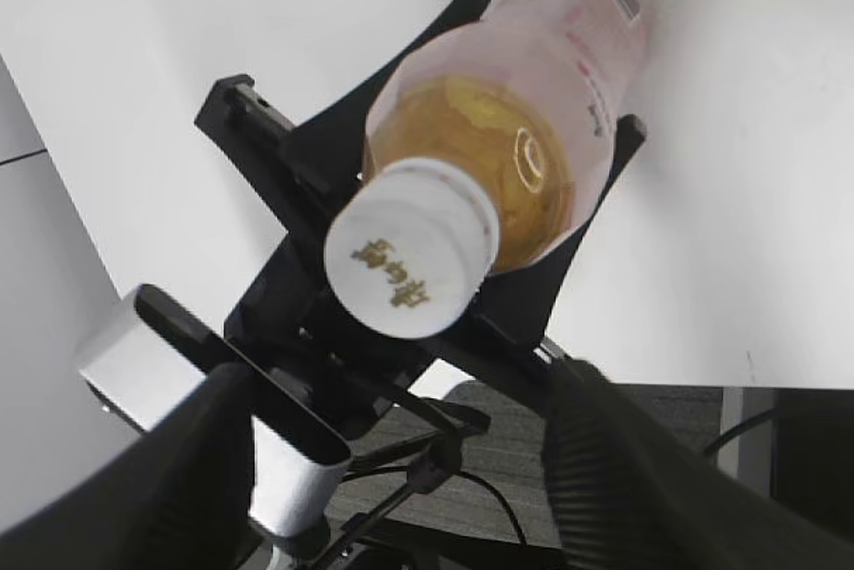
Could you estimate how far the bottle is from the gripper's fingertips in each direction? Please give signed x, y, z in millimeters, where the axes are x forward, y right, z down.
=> (47, 22, -60)
